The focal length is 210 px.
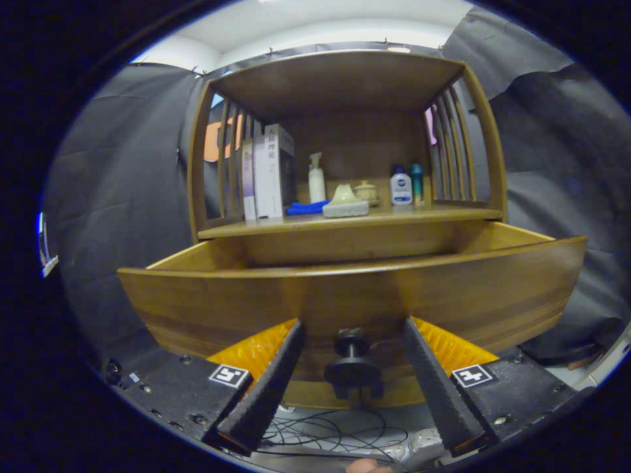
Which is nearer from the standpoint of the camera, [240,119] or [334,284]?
[334,284]

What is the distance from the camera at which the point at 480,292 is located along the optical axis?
0.121 m

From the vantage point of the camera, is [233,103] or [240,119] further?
[240,119]

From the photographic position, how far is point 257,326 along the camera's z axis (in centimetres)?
15.3

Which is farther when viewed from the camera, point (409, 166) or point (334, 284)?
point (409, 166)

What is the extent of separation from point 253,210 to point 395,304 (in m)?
0.451

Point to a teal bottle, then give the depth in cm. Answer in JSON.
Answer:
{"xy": [417, 180], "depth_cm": 55.0}

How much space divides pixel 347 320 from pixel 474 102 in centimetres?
46.3

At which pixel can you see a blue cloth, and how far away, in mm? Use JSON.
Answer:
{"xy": [305, 208], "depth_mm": 498}

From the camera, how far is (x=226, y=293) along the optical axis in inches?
5.93

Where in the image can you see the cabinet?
[482,131]

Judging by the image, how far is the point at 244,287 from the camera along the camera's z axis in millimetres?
147

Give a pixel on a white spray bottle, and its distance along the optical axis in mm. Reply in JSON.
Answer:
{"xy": [315, 179], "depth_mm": 576}

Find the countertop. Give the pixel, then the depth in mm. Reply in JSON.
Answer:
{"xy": [428, 214], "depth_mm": 281}

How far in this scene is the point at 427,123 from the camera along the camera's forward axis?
0.487 m

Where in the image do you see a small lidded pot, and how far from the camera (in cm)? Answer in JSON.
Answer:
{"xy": [365, 190], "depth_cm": 52.8}

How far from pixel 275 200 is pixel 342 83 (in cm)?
38.0

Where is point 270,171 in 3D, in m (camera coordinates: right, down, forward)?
(-0.113, -0.177, 0.479)

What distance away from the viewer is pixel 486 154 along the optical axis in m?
0.253

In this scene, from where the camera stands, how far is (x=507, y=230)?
8.21 inches

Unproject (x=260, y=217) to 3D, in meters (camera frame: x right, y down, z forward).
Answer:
(-0.138, -0.055, 0.514)

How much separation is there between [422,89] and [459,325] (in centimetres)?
59.9

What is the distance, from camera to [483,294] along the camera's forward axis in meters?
0.121
